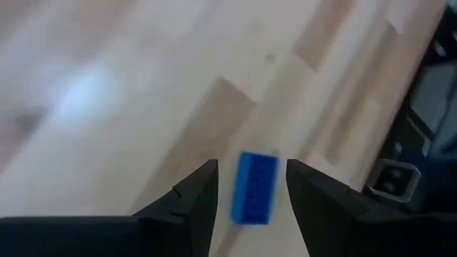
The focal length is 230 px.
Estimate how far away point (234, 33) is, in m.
0.23
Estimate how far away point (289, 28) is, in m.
0.25
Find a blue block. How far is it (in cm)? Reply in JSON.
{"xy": [255, 187], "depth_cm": 21.3}
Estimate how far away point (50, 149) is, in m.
0.17
